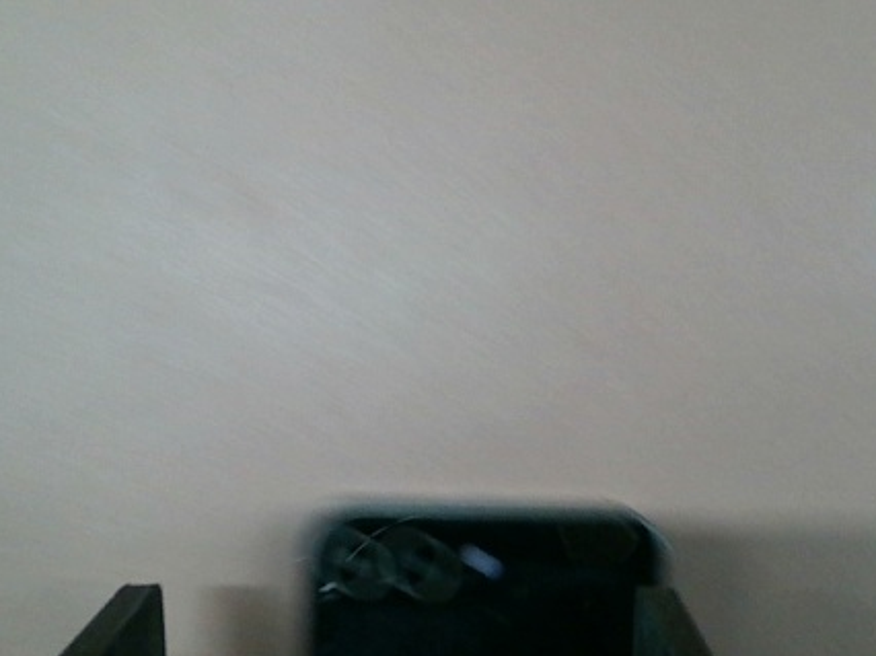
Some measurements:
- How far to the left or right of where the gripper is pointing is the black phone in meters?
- right by 0.014 m
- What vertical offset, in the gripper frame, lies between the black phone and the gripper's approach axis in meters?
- down by 0.008 m
